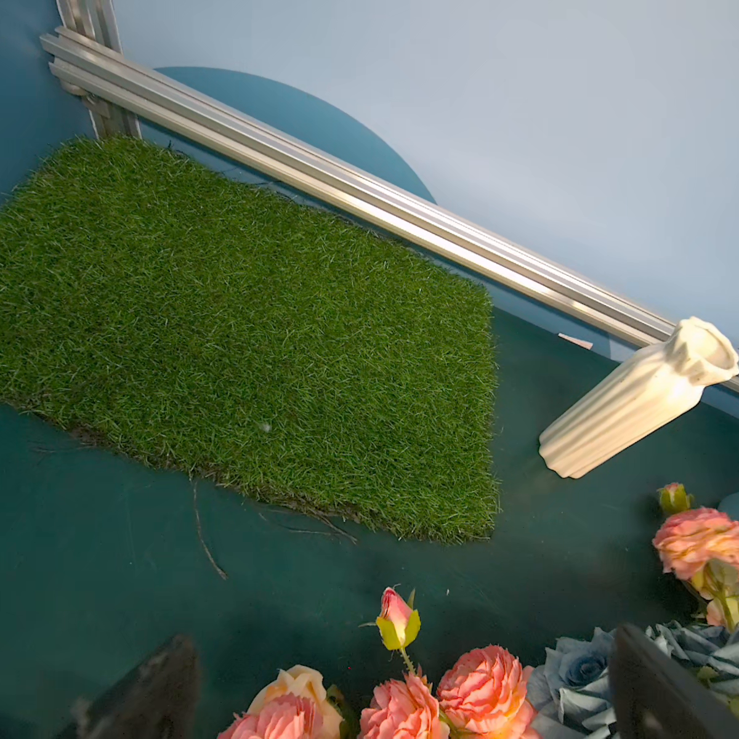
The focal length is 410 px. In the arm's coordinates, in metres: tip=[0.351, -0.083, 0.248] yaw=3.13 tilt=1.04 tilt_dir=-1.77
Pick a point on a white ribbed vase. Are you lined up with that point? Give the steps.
White ribbed vase: at (637, 395)
Going straight down, the gripper lands at: (298, 658)
Error right in the picture ≈ 0.219 m
Error up in the picture ≈ 0.160 m
Picture right, in the arm's axes = (cos(yaw), sin(yaw)) = (cos(3.13), sin(3.13)) = (-1.000, 0.012)
Picture up, in the arm's axes = (-sin(yaw), cos(yaw)) = (-0.012, -1.000)
Move = error right × picture right + error up × picture up = 0.219 × (-1.000, 0.012) + 0.160 × (-0.012, -1.000) = (-0.221, -0.157) m
Target = tip + move = (0.351, -0.083) + (-0.221, -0.157) = (0.130, -0.240) m
Distance to move = √((-0.221)² + (-0.157)²) = 0.271 m
Lined up (within 0.02 m)? 0.271 ≥ 0.02, so no
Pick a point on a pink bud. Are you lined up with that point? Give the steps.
Pink bud: at (398, 617)
Going straight down, the gripper lands at: (298, 658)
Error right in the picture ≈ 0.054 m
Error up in the picture ≈ 0.020 m
Picture right, in the arm's axes = (cos(yaw), sin(yaw)) = (cos(3.13), sin(3.13)) = (-1.000, 0.012)
Picture up, in the arm's axes = (-sin(yaw), cos(yaw)) = (-0.012, -1.000)
Move = error right × picture right + error up × picture up = 0.054 × (-1.000, 0.012) + 0.020 × (-0.012, -1.000) = (-0.054, -0.019) m
Target = tip + move = (0.351, -0.083) + (-0.054, -0.019) = (0.297, -0.102) m
Distance to move = √((-0.054)² + (-0.019)²) = 0.057 m
Lined up (within 0.02 m)? 0.057 ≥ 0.02, so no
